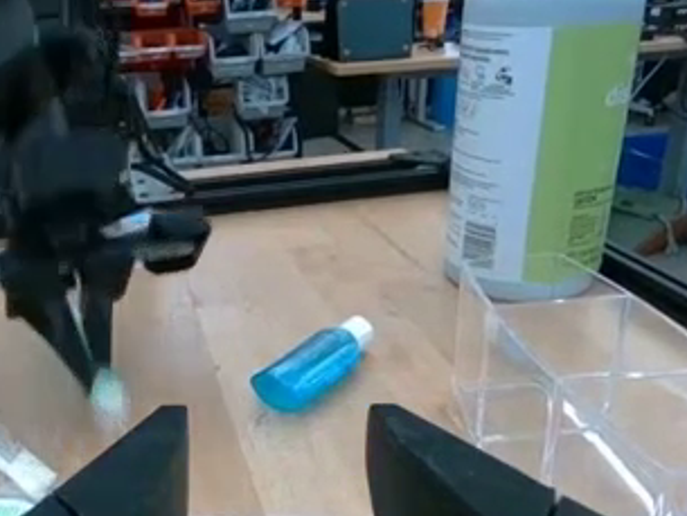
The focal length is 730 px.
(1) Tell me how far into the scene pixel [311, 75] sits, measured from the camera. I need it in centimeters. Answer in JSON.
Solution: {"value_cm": 245.9}
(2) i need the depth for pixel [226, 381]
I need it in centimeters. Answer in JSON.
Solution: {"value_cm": 42.9}
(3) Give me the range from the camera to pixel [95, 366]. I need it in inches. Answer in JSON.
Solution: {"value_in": 15.0}
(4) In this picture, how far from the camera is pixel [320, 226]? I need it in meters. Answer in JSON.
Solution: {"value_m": 0.690}
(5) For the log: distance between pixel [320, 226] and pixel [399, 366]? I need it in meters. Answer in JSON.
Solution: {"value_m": 0.261}
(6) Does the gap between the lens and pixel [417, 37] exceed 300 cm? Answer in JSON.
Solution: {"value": false}
